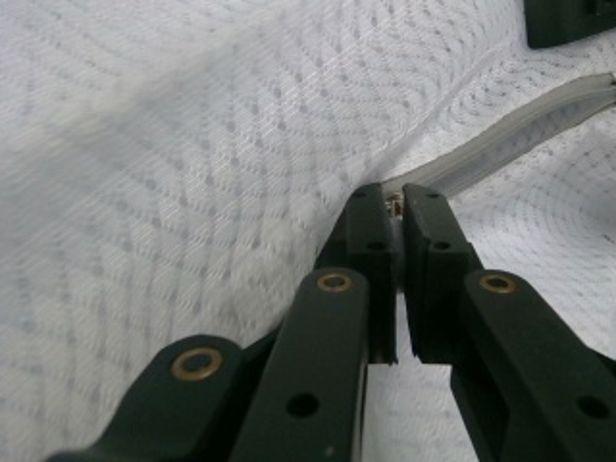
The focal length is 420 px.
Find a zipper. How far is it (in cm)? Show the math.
Pixel: (586, 97)
Endpoints: (491, 125), (511, 162)
Apparent size = √((511 - 491)² + (162 - 125)²) = 42 px
Real size ≈ 1.5 cm
Distance from the camera = focal length × real size / apparent size = 420 × 1.5 / 42 = 15.0 cm
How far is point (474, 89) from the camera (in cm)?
15.1
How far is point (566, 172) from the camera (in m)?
0.151
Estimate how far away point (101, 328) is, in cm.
8.4
